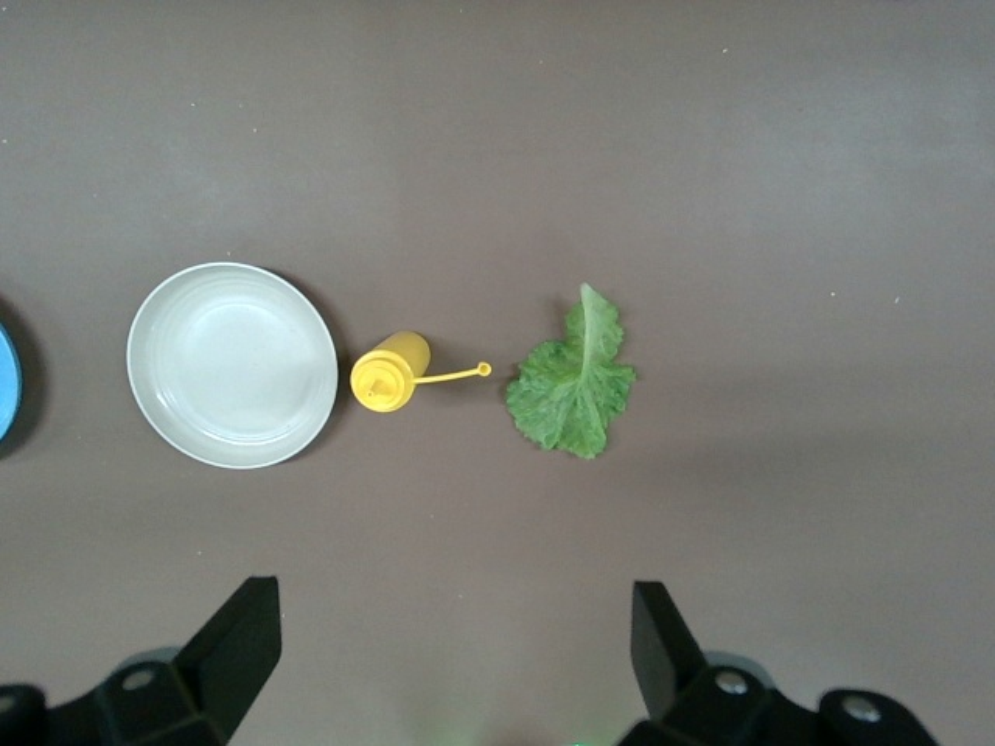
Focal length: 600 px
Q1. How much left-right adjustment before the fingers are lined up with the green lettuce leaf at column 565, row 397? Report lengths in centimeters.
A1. right by 7.6 centimeters

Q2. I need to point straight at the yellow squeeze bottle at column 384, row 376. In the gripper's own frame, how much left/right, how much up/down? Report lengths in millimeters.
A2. left by 71 millimeters; up by 27 millimeters

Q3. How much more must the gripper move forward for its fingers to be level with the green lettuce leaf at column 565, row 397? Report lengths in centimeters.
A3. about 41.9 centimeters

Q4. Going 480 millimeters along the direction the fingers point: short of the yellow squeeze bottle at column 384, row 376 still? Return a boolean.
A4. false

